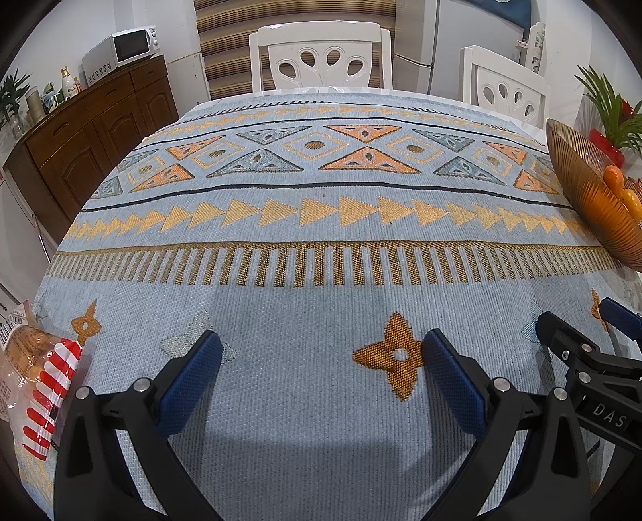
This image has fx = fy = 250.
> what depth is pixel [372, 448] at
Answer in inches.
3.2 inches
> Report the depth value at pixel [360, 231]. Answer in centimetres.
15.4 centimetres
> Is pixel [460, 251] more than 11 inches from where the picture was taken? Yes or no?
no
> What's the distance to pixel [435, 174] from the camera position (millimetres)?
192 millimetres
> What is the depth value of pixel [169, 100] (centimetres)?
117.0 centimetres
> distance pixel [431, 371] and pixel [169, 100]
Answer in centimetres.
191.4 centimetres
